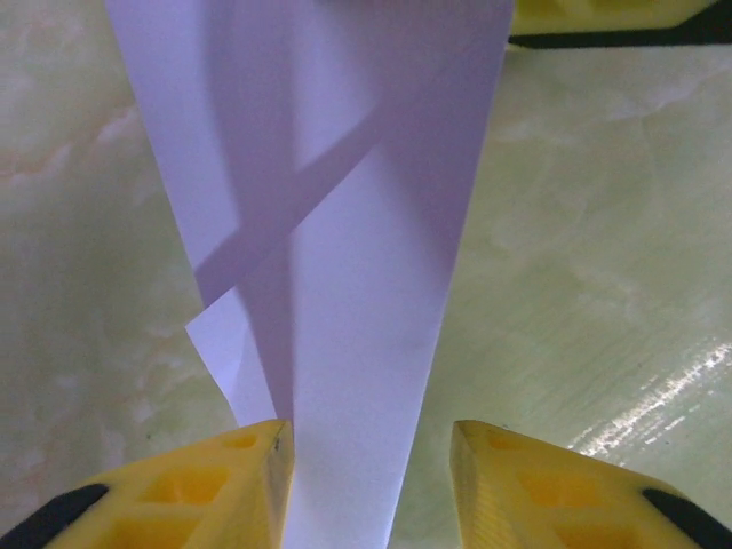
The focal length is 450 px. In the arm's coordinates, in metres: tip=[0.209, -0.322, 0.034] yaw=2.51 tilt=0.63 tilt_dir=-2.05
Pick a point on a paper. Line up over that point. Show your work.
Paper: pixel (316, 128)
Going straight down, the gripper lands at: (380, 399)
Offset right in the image ≈ -0.018 m
Offset up in the image ≈ 0.071 m
Image right, in the arm's axes = (cos(yaw), sin(yaw)) = (cos(2.51), sin(2.51)) = (-0.807, 0.590)
Image up, in the arm's axes = (-sin(yaw), cos(yaw)) = (-0.590, -0.807)
Move = offset right × image right + offset up × image up = -0.018 × (-0.807, 0.590) + 0.071 × (-0.590, -0.807) = (-0.027, -0.068) m
New position = tip + move = (0.209, -0.322) + (-0.027, -0.068) = (0.182, -0.390) m
Length of the move = √((-0.027)² + (-0.068)²) = 0.073 m
Already lined up (within 0.02 m)? 0.073 ≥ 0.02, so no
